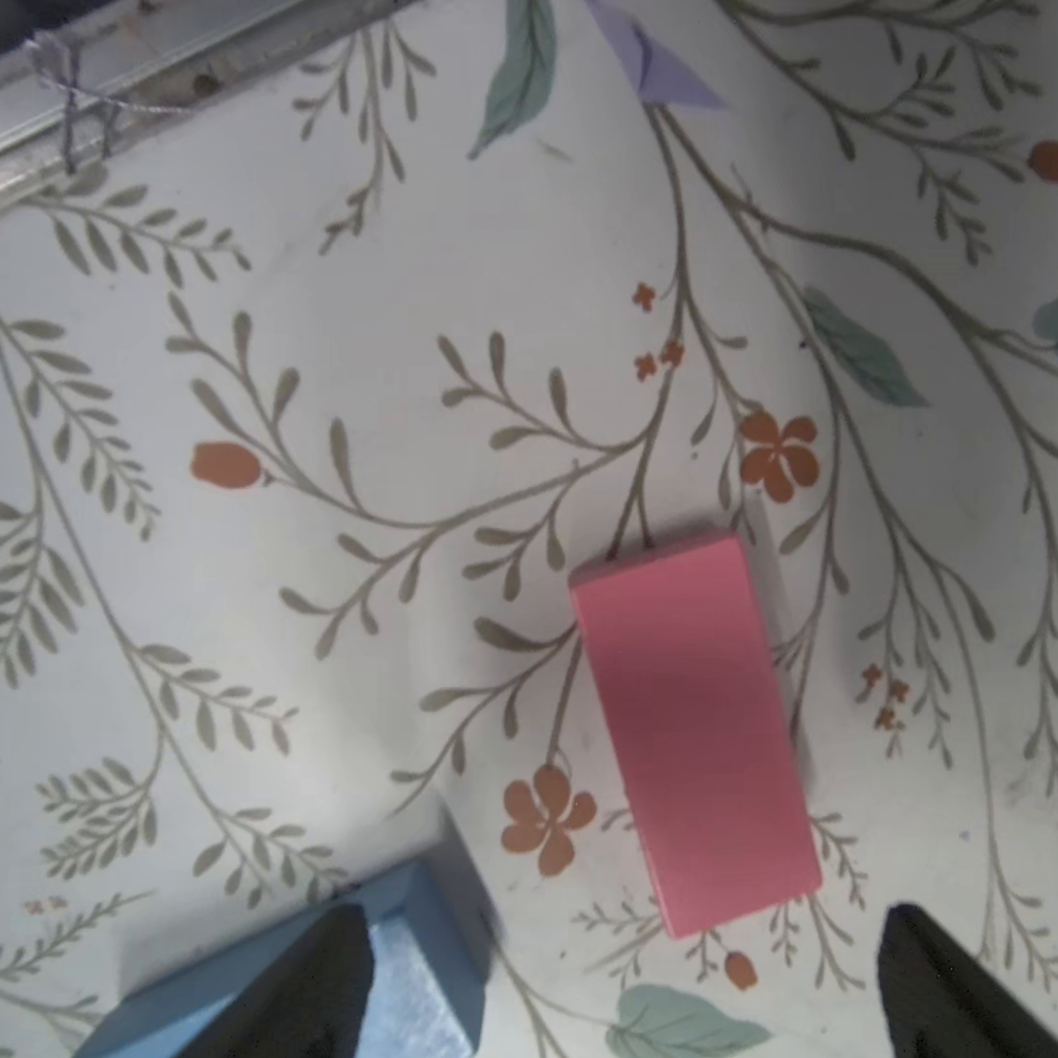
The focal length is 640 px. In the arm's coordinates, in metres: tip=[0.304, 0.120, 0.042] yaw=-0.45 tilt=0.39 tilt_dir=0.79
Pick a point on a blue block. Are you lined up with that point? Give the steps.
Blue block: at (419, 980)
Where the gripper would land: (603, 839)
Error right in the picture ≈ -0.031 m
Error up in the picture ≈ -0.013 m
Picture right, in the arm's axes = (cos(yaw), sin(yaw)) = (cos(-0.45), sin(-0.45)) = (0.900, -0.435)
Picture up, in the arm's axes = (-sin(yaw), cos(yaw)) = (0.435, 0.900)
Move = error right × picture right + error up × picture up = -0.031 × (0.900, -0.435) + (-0.013) × (0.435, 0.900) = (-0.034, 0.002) m
Target = tip + move = (0.304, 0.120) + (-0.034, 0.002) = (0.270, 0.122) m
Distance to move = √((-0.034)² + 0.002²) = 0.034 m
Lined up (within 0.02 m)? 0.034 ≥ 0.02, so no
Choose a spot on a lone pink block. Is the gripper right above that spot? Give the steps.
Lone pink block: at (694, 733)
Where the gripper would land: (603, 839)
Error right in the picture ≈ 0.014 m
Error up in the picture ≈ 0.024 m
Picture right, in the arm's axes = (cos(yaw), sin(yaw)) = (cos(-0.45), sin(-0.45)) = (0.900, -0.435)
Picture up, in the arm's axes = (-sin(yaw), cos(yaw)) = (0.435, 0.900)
Move = error right × picture right + error up × picture up = 0.014 × (0.900, -0.435) + 0.024 × (0.435, 0.900) = (0.023, 0.016) m
Target = tip + move = (0.304, 0.120) + (0.023, 0.016) = (0.327, 0.136) m
Distance to move = √(0.023² + 0.016²) = 0.028 m
Lined up (within 0.02 m)? 0.028 ≥ 0.02, so no
